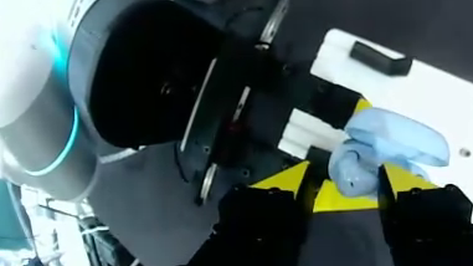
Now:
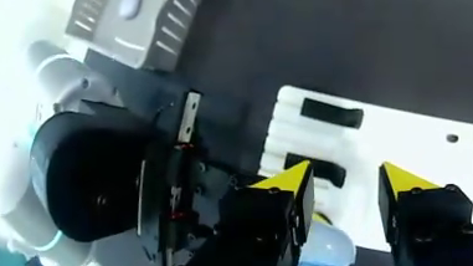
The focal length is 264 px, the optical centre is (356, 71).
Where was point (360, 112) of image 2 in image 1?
[407, 62]
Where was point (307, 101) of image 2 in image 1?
[357, 44]
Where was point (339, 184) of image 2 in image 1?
hidden
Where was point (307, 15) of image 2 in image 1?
out of view
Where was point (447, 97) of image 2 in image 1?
out of view
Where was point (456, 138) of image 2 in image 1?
out of view
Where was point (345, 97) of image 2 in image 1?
[390, 48]
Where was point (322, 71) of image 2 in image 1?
[370, 22]
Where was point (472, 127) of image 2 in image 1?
out of view
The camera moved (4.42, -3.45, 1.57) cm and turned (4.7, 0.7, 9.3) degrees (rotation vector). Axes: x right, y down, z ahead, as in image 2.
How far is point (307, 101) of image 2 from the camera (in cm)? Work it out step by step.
In image 1: (357, 44)
Lens distortion: small
Corrected for the turn = (357, 44) rotated by (-4.7, -0.7, -9.3) degrees = (351, 66)
Disparity in x = 351 - 307 = 44 px
Pixels from centre = 351 - 356 = -5 px
Depth = (focal length * move right - pixels from centre * move ahead) / disparity = (264 * 4.42 - (-5) * 1.57) / 44 = (1166.88 - (-7.85)) / 44 = 1174.73 / 44 = 26.7 cm
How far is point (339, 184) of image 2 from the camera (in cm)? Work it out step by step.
In image 1: hidden, so can't triangulate
Estimated depth: about 23.0 cm
